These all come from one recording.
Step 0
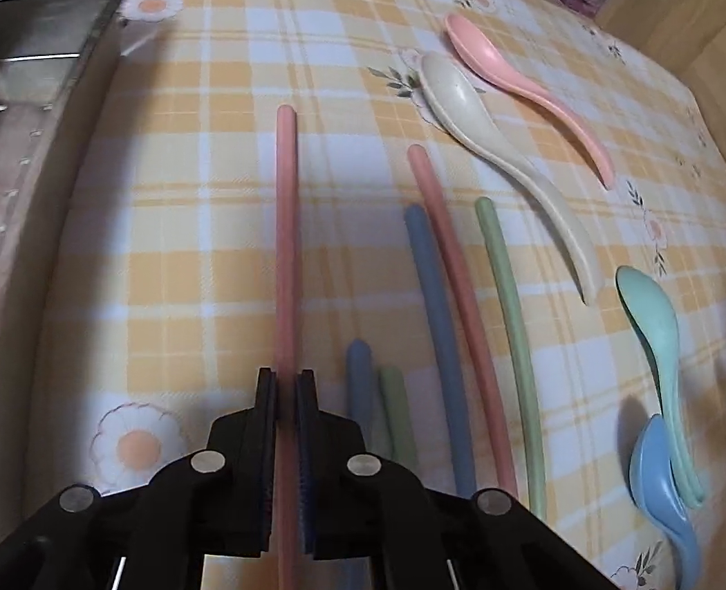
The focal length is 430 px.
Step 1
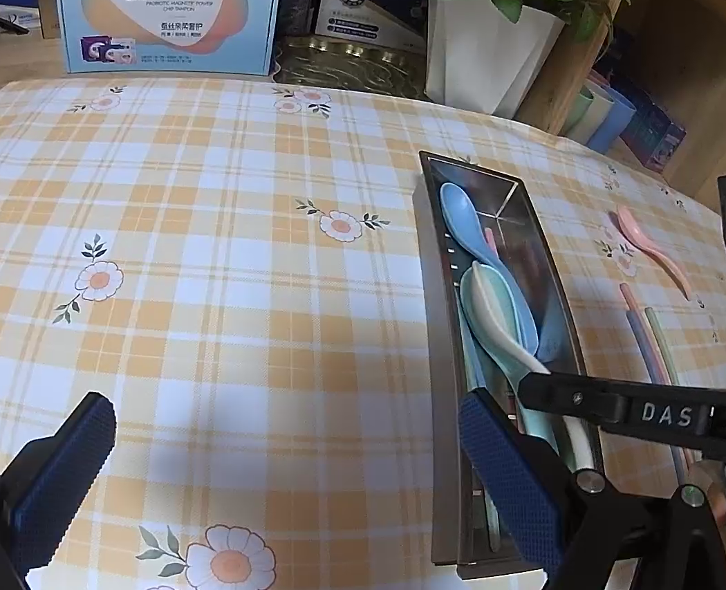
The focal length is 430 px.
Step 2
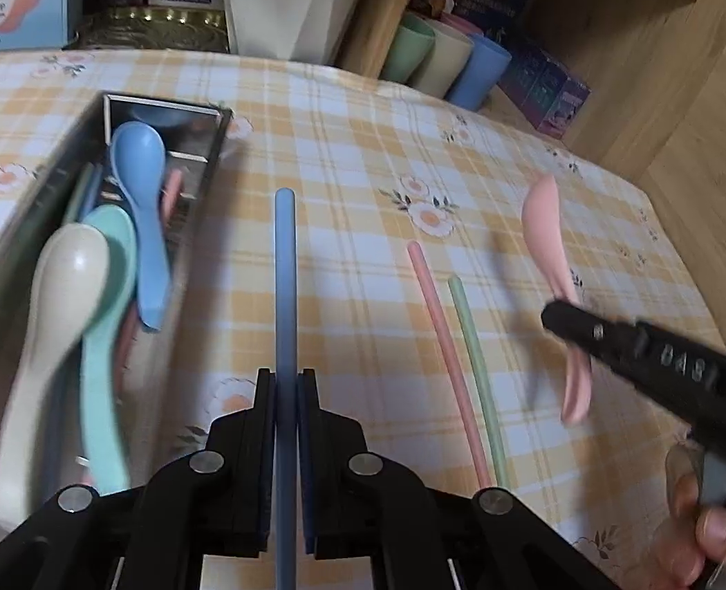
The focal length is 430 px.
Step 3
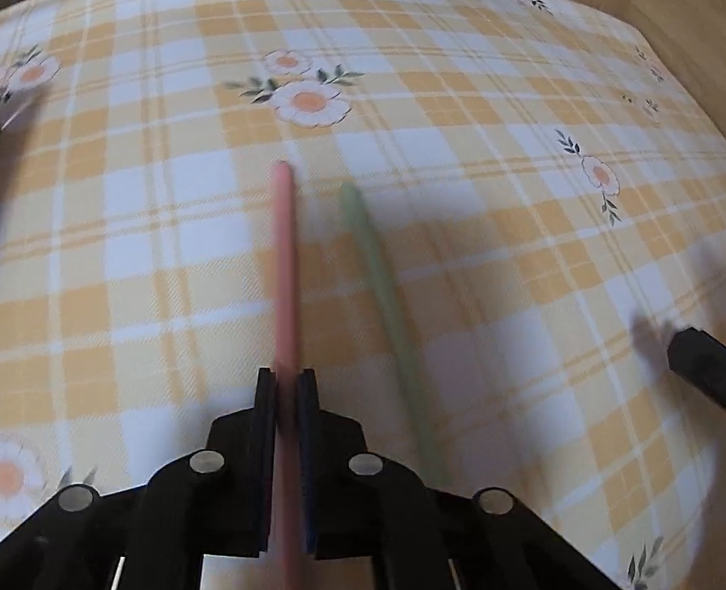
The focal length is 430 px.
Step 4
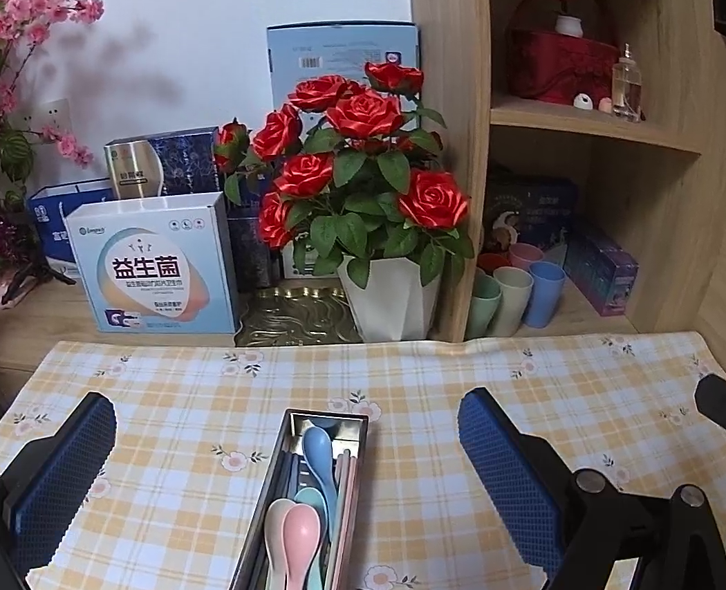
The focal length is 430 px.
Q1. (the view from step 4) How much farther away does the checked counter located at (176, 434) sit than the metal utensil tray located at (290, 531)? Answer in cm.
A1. 12

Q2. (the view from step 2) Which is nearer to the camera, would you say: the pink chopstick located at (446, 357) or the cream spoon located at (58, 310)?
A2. cream spoon

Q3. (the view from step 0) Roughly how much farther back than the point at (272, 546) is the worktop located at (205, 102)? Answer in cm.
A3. 5

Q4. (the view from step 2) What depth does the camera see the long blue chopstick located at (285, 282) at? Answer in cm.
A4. 14

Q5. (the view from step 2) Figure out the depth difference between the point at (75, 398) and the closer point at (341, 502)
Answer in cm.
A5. 8

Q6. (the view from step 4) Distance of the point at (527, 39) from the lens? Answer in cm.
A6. 62

